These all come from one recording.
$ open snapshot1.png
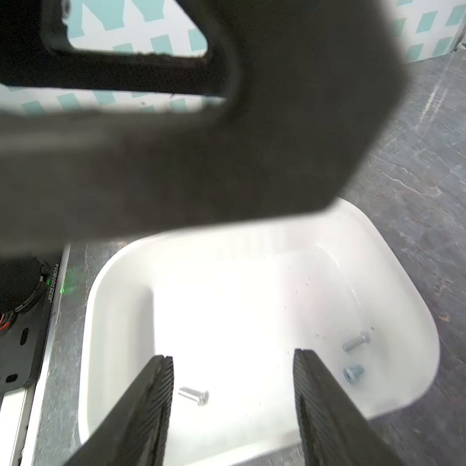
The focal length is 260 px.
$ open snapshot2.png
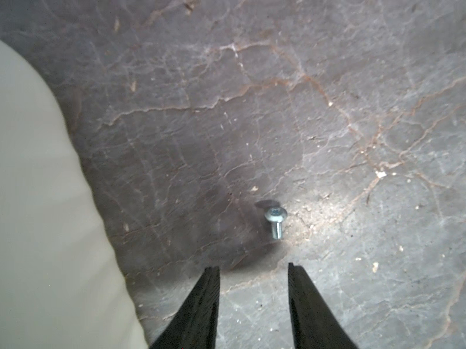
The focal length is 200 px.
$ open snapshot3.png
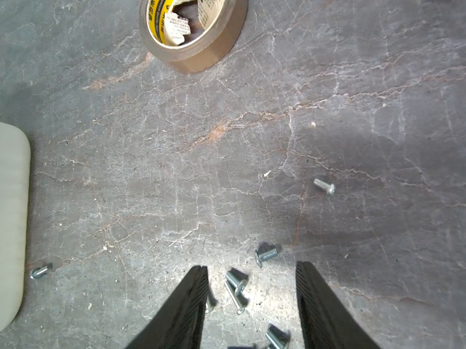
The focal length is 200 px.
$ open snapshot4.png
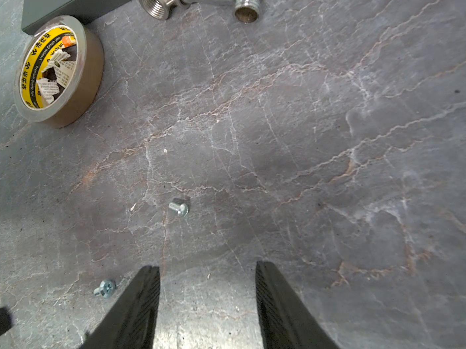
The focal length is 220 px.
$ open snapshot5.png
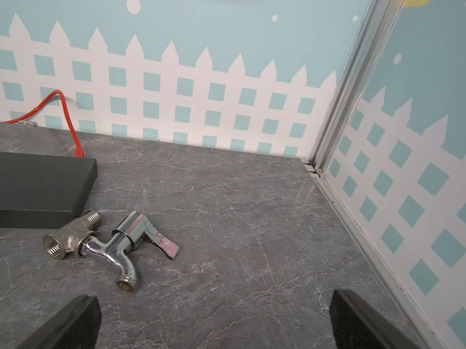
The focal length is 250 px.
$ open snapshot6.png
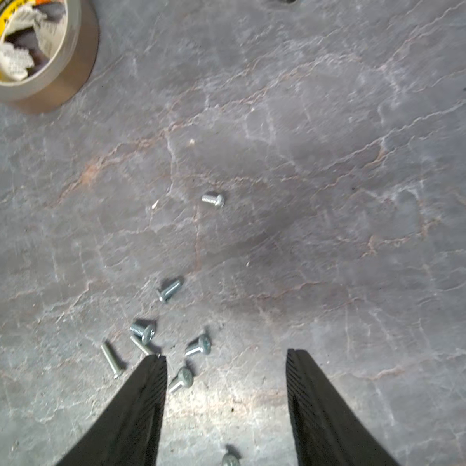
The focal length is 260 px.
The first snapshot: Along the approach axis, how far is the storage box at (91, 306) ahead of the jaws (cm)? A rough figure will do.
10 cm.
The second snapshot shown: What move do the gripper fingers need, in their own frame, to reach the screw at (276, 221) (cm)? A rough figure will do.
Right 1 cm, up 2 cm, forward 2 cm.
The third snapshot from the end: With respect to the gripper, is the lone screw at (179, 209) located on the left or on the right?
Left.
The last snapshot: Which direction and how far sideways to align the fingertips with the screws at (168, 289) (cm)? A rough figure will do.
Left 4 cm.
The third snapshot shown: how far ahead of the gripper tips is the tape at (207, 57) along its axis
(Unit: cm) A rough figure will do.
12 cm.
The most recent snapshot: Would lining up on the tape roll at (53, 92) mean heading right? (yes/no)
No.
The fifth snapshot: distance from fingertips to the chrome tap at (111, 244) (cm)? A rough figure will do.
18 cm.
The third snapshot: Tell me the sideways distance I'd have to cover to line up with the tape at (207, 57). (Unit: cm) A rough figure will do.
Left 4 cm.
